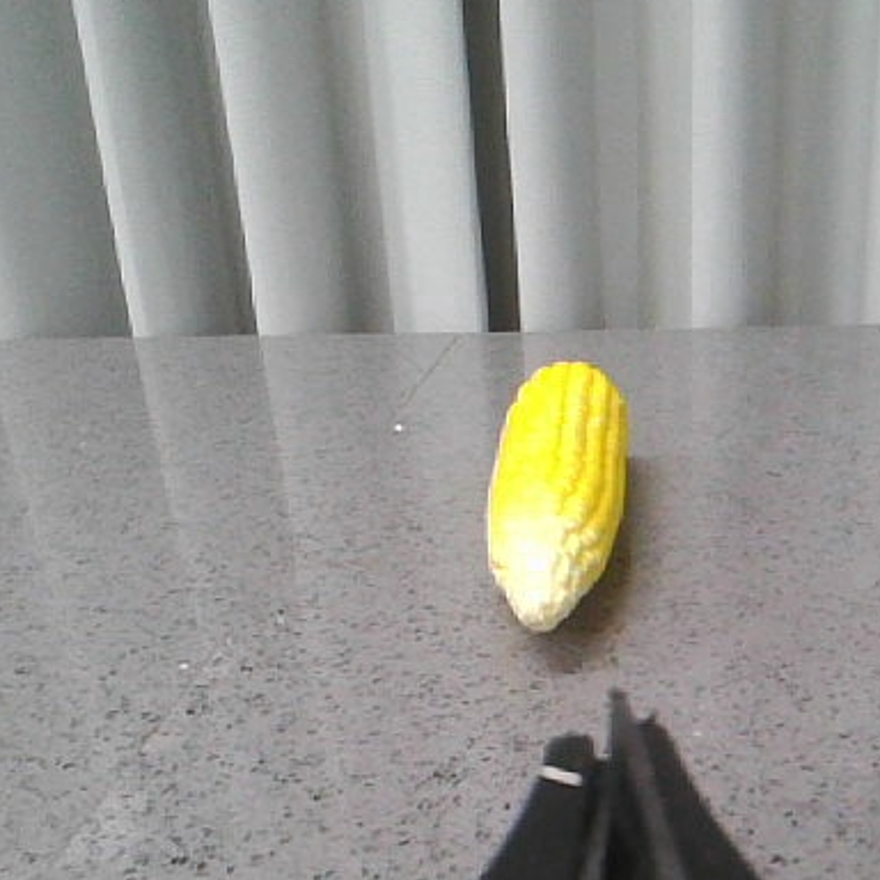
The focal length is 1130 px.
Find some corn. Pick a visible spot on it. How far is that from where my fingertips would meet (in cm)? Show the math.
Where the fingertips would meet: at (621, 817), depth ≈ 11.7 cm
Corn: at (558, 489), depth ≈ 35.8 cm
Forward = object depth − fingertip depth = 35.8 − 11.7 = 24.1 cm
Right of the fingertips ≈ -1.4 cm
Down from the fingertips ≈ -3.8 cm
Straight-line distance = √(forward² + right² + down²) = √(24.1² + (-1.4)² + (-3.8)²) = 24.4 cm
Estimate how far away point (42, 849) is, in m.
0.27
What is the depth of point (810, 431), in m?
0.53
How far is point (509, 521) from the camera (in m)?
0.35
